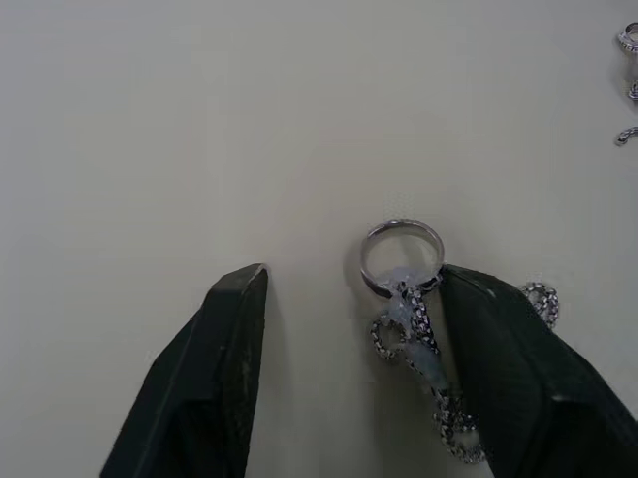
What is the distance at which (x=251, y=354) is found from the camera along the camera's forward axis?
79 mm

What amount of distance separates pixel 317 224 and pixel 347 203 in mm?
11

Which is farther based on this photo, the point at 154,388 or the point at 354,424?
the point at 354,424

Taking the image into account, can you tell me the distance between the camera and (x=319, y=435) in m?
0.094

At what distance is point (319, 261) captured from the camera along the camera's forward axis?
113 millimetres

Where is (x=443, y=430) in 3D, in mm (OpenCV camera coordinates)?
(27, 42, 83)

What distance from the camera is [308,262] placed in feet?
0.372

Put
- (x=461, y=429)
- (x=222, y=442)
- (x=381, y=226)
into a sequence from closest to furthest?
(x=222, y=442)
(x=461, y=429)
(x=381, y=226)

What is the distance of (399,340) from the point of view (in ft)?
0.322

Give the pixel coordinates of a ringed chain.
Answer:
(401, 254)

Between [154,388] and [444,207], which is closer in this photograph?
[154,388]

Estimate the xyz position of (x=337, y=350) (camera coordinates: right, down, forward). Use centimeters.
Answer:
(0.5, 3.0, 10.3)

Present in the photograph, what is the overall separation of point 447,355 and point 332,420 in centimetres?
3.2

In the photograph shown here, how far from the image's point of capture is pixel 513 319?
0.220 feet

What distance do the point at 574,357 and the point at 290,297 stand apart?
0.223 feet

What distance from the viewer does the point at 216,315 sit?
0.070 m

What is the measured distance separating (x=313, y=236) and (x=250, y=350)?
0.151ft

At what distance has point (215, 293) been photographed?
7.5cm
